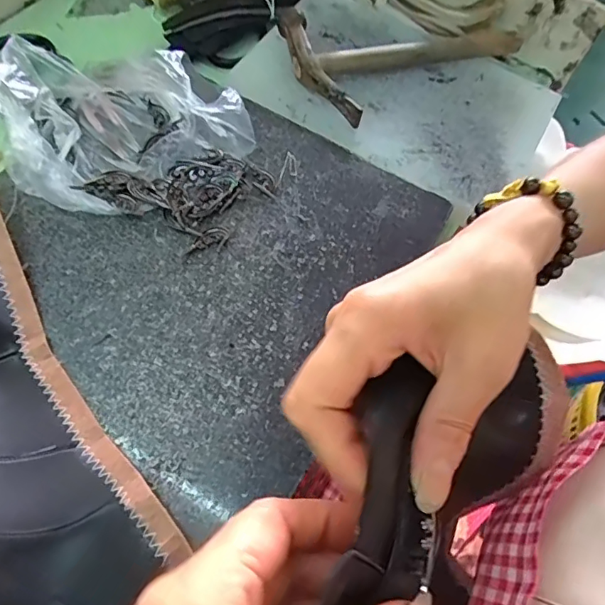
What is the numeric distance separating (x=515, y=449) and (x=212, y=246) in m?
0.270

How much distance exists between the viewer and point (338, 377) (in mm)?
166

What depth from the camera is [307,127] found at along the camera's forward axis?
0.473 m

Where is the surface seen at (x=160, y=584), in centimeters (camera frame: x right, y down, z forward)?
(-3.7, 7.4, 13.2)

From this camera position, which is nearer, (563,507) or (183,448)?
(563,507)

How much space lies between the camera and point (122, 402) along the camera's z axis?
1.128ft

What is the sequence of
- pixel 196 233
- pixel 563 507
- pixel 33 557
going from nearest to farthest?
1. pixel 563 507
2. pixel 33 557
3. pixel 196 233

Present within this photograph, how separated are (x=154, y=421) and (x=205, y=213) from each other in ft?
0.560

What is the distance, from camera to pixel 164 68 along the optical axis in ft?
1.293

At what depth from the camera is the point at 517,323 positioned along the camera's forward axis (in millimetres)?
181

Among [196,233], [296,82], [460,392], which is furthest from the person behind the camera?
[296,82]

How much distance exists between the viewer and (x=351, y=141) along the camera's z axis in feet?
1.535

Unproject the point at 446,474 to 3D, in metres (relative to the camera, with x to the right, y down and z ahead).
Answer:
(0.052, 0.062, 0.180)

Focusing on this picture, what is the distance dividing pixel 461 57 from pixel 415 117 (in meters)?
0.116

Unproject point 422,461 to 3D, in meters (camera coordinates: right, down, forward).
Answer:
(0.044, 0.057, 0.181)

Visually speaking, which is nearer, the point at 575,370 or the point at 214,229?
the point at 214,229

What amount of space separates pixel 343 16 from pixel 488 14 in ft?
0.495

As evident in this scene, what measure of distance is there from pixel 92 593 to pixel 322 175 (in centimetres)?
34.7

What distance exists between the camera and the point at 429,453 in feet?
0.592

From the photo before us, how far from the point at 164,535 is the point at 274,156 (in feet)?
1.036

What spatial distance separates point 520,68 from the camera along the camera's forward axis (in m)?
0.581

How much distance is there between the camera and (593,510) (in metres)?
0.208

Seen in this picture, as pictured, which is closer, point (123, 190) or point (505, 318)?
point (505, 318)
